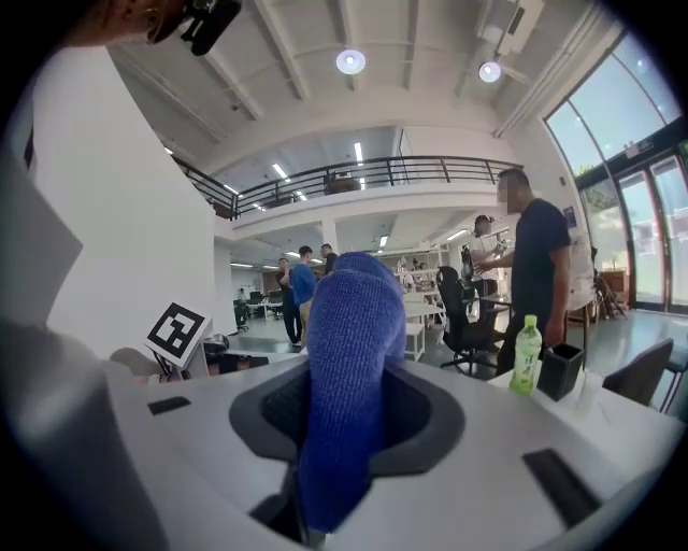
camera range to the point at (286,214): 3.18 metres
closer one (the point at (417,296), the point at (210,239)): The point at (210,239)
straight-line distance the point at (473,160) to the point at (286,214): 4.53 metres
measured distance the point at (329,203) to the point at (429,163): 2.51 metres
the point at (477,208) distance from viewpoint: 2.76 metres
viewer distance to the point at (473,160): 2.78 metres
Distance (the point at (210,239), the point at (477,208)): 4.58 metres
